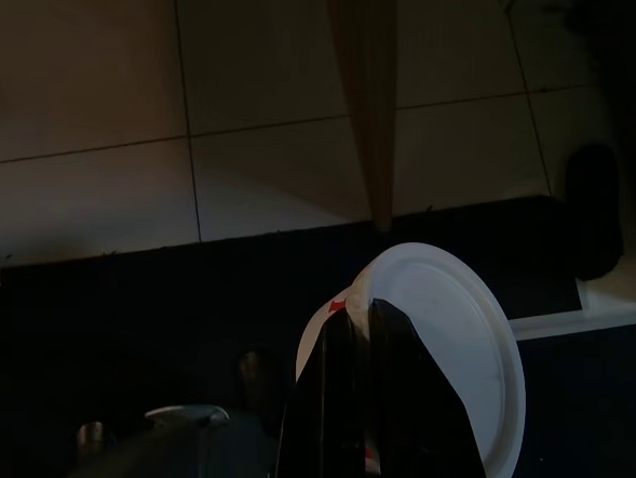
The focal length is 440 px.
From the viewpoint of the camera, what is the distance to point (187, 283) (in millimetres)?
693

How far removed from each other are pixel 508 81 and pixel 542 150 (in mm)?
132

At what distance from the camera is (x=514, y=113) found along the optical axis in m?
0.729

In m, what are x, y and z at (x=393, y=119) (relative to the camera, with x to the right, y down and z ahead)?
(0.074, -0.117, 0.429)

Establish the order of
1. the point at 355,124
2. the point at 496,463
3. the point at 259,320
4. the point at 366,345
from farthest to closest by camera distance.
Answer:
the point at 259,320 → the point at 355,124 → the point at 496,463 → the point at 366,345

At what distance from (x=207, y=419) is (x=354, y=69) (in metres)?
0.305

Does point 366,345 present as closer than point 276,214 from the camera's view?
Yes

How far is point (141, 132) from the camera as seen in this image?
742 mm

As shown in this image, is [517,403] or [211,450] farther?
[211,450]

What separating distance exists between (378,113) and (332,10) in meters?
0.109

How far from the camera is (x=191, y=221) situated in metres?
0.712

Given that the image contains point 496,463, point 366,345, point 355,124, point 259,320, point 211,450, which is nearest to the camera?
point 366,345

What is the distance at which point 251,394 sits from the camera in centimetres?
65.9

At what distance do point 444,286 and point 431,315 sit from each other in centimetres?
1.2

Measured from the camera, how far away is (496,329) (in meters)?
0.149

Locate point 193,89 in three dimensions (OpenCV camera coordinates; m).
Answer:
(-0.213, -0.257, 0.755)

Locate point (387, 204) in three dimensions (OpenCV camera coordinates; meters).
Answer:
(0.094, -0.046, 0.596)

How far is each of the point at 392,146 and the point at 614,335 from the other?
1.627 feet

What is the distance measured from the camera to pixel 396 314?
0.096 metres

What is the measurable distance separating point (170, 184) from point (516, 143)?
576 mm

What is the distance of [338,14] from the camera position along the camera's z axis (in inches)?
12.63

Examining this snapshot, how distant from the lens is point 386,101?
0.396 metres

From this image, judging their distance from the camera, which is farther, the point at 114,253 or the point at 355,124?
the point at 114,253
